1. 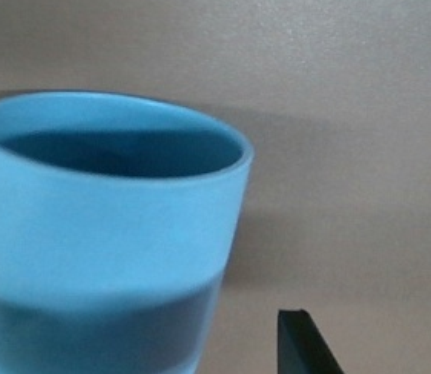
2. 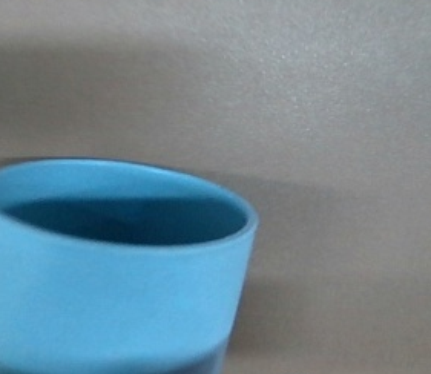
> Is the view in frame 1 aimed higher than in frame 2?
no
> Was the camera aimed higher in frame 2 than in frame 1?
yes
